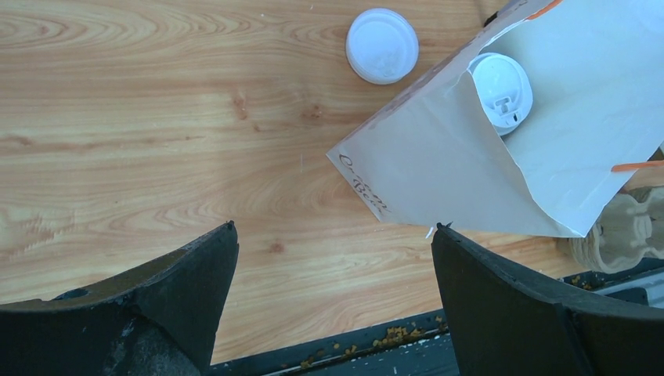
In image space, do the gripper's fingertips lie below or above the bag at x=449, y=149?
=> below
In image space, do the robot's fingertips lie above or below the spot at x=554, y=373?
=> above
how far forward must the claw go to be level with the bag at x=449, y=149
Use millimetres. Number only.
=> 76
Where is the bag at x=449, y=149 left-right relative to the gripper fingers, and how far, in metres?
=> right 0.072
